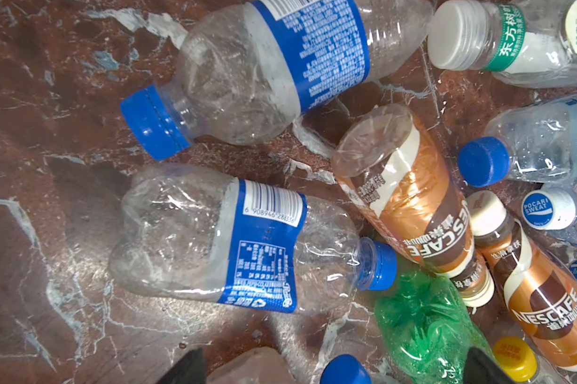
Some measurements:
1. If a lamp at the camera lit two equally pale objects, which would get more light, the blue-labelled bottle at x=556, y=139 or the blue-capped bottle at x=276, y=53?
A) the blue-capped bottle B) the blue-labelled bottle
A) the blue-capped bottle
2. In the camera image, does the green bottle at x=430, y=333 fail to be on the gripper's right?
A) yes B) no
B) no
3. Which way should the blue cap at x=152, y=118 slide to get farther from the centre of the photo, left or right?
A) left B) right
A) left
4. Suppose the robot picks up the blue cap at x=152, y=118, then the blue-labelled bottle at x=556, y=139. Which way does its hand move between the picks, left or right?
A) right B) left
A) right
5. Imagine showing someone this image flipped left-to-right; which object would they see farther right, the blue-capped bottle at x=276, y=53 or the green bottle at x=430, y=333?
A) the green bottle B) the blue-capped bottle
B) the blue-capped bottle
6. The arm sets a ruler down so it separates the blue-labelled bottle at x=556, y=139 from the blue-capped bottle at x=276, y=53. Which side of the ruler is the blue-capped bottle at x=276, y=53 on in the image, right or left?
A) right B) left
B) left
